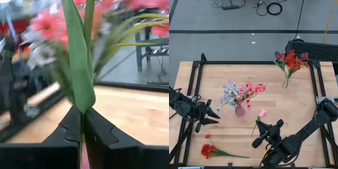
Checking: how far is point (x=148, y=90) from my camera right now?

about 63.2 cm

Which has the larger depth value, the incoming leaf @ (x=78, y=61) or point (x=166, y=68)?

point (x=166, y=68)

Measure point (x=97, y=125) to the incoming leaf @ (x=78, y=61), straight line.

about 4.4 cm

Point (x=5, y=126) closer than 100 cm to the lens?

yes

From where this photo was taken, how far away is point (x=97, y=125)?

about 7.6 cm

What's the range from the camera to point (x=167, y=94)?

about 58.6 cm

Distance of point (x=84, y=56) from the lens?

about 9.9 cm

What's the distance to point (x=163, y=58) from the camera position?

about 288.5 cm

